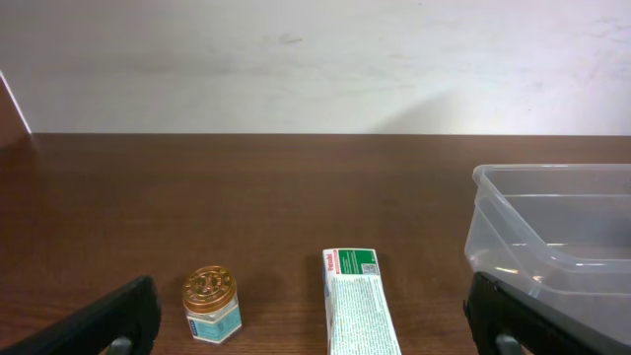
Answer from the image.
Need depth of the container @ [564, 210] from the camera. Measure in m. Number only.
0.328

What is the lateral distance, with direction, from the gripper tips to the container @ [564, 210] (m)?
right by 0.258

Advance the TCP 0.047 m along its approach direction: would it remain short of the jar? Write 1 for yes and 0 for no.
1

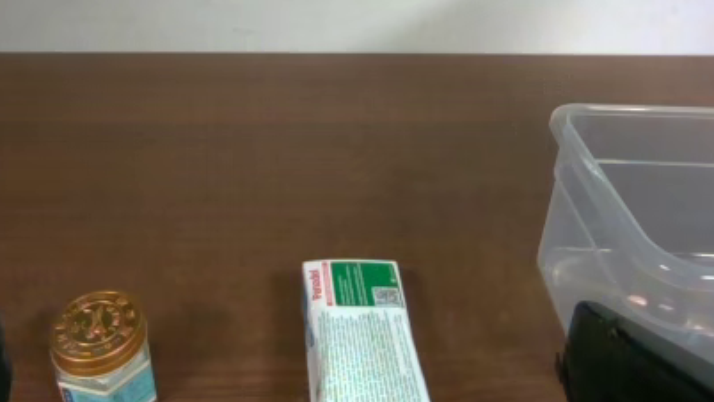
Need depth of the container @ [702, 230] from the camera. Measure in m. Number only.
0.342

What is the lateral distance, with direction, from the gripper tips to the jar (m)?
left by 0.080

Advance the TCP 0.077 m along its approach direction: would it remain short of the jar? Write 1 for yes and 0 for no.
1

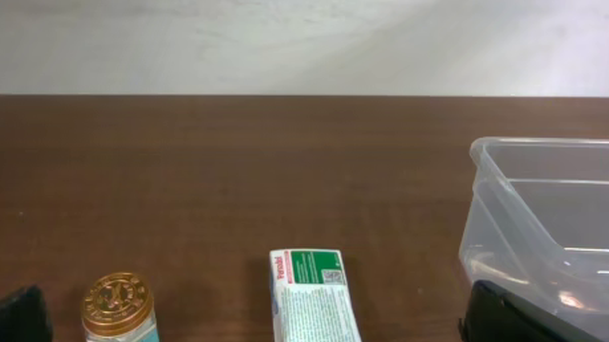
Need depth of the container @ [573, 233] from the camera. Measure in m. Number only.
0.345

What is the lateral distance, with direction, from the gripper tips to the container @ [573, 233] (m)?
right by 0.253

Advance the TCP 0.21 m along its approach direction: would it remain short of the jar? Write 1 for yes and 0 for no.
0

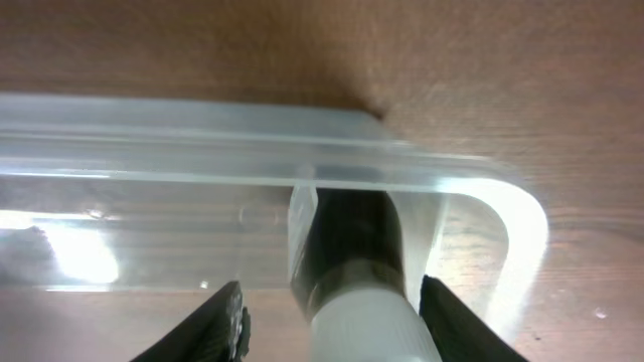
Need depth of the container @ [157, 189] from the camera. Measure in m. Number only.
0.170

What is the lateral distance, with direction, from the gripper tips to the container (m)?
left by 0.085

